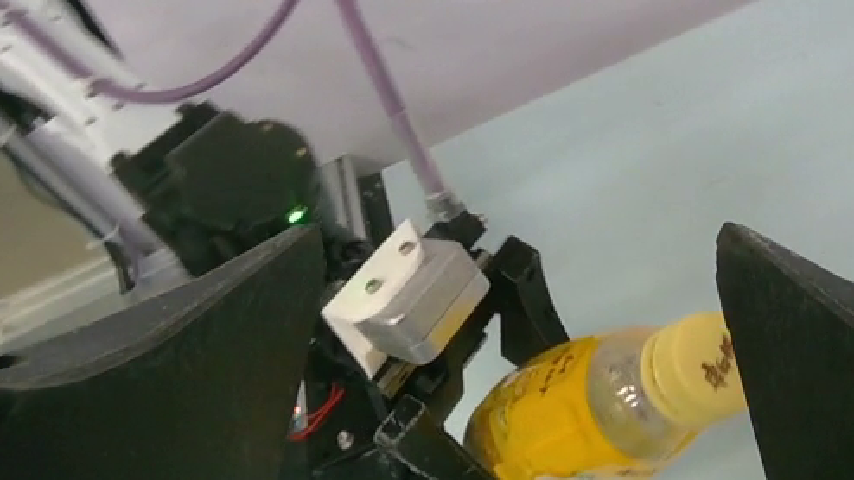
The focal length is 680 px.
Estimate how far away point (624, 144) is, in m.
0.73
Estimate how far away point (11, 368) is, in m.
0.07
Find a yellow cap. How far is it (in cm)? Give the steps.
Position in the image: (690, 366)
Edge pixels: (674, 323), (708, 425)
Apparent size = √((708 − 674)² + (425 − 323)²) = 108 px
Real size ≈ 2.9 cm
Distance from the camera = focal length × real size ÷ apparent size = 680 × 2.9 ÷ 108 = 18.3 cm
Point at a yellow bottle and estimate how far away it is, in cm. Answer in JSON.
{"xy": [581, 425], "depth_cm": 22.8}
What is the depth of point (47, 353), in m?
0.08
